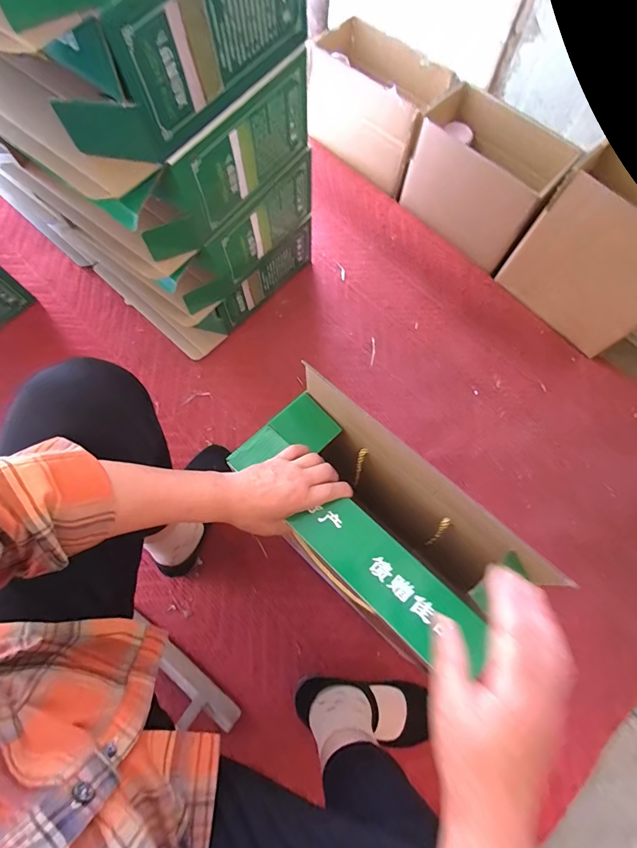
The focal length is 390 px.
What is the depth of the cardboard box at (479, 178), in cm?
79.3
